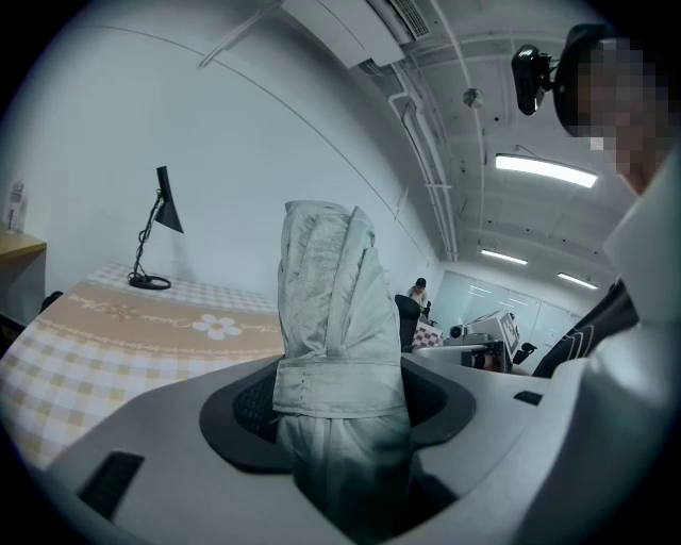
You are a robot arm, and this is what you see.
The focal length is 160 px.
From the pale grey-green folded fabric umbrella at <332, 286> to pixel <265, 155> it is 117.3 centimeters.
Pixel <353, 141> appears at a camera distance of 125.1 centimeters.
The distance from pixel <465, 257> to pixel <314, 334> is 505.8 centimeters.
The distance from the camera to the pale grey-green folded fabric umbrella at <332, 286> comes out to 10.0 centimeters.
